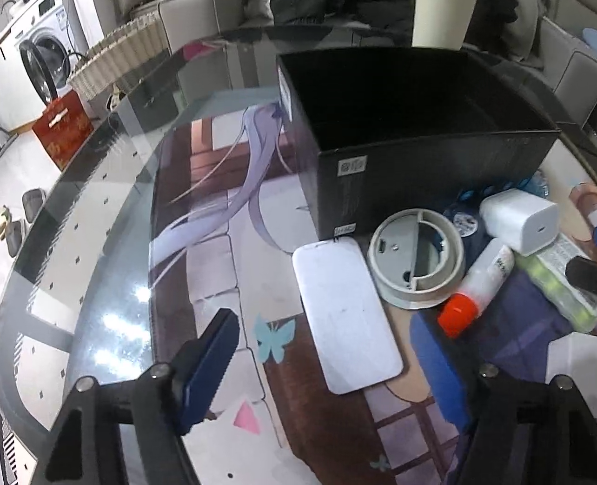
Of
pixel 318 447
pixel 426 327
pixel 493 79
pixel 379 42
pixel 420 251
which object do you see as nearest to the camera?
pixel 426 327

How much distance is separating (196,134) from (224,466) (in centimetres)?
25.9

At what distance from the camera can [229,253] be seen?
0.18 metres

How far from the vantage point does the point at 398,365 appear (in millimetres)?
129

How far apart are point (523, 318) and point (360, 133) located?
0.610ft

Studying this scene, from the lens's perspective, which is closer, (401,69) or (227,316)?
(227,316)

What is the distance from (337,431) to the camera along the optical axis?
0.391 feet

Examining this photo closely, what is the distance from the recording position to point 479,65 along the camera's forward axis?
17.2 centimetres

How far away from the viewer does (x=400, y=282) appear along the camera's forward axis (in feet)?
0.45

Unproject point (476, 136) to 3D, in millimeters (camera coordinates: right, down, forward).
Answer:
(91, -55, 119)

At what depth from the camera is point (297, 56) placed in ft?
0.57

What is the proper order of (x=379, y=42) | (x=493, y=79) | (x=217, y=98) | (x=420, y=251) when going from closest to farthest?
(x=420, y=251) < (x=493, y=79) < (x=217, y=98) < (x=379, y=42)

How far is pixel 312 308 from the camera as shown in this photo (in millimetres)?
150

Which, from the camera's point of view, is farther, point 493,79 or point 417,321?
point 493,79

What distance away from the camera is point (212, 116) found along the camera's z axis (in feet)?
0.86

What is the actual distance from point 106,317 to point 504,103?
336 millimetres

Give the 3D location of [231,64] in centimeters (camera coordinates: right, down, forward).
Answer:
(-10.4, -25.8, 35.4)

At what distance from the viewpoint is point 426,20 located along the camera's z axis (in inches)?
10.21

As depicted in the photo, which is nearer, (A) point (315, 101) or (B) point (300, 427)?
(B) point (300, 427)

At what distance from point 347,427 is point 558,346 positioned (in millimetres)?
142

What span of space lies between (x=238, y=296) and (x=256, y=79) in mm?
280

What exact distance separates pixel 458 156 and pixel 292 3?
0.75 m

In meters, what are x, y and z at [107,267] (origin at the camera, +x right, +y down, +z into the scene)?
(-0.145, 0.019, 0.180)
